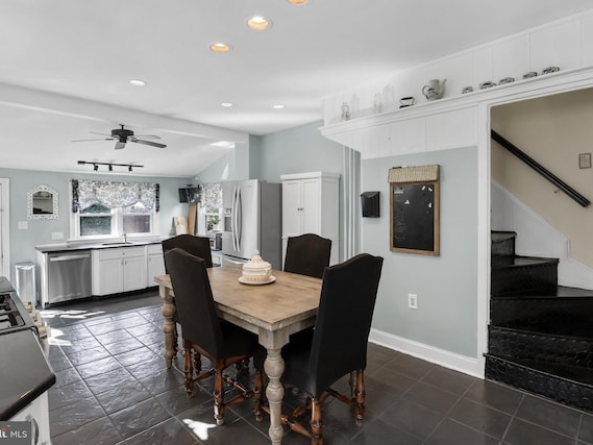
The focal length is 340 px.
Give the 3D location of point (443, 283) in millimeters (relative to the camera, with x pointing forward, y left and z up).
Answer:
(2938, -1252, -525)

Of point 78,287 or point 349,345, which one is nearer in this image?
point 349,345

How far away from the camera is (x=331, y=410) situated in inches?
90.1

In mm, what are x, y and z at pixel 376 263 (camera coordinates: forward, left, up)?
(1912, -446, -226)

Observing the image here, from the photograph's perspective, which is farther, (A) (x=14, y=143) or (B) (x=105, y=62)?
(A) (x=14, y=143)

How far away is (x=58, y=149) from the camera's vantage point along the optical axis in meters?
4.64

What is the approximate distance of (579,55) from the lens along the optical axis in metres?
2.27

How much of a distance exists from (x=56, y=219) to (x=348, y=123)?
4776 millimetres

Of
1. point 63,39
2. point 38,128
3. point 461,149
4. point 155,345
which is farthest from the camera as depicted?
point 38,128

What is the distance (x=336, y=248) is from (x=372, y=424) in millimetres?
2326

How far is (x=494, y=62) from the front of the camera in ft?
8.62

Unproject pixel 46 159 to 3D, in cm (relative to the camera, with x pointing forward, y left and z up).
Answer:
(486, 358, 89)

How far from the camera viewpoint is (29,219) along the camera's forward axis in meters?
5.08

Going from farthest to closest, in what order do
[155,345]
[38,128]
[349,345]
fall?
[38,128] > [155,345] > [349,345]

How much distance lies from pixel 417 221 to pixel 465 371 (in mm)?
1283

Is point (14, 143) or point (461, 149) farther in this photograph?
point (14, 143)

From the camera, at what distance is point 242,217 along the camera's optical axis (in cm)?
476

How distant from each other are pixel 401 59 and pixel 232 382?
9.32ft

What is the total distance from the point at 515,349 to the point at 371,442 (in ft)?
4.67

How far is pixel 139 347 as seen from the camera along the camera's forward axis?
10.9 ft

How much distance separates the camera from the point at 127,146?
16.5ft

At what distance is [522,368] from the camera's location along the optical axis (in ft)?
8.23

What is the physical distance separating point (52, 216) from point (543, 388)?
6352 millimetres
